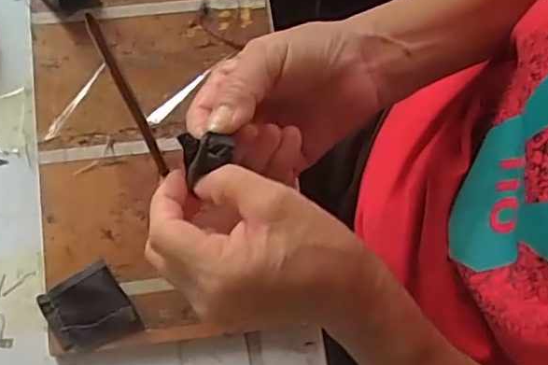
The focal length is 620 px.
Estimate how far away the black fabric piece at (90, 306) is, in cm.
41.6
